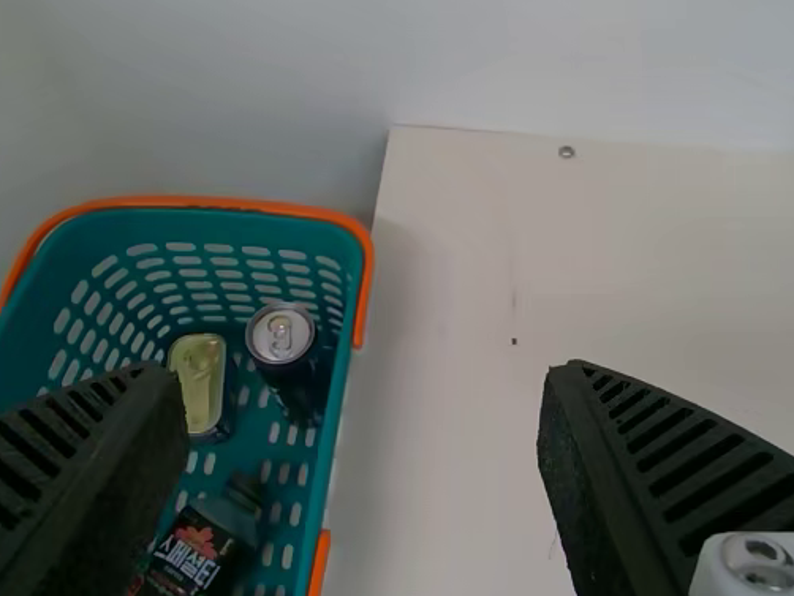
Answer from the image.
### What width must the gripper clear to close on the cylindrical can near (282, 335)?
about 49 mm

### Depth of the cylindrical can near (282, 335) from the viewer?
about 482 mm

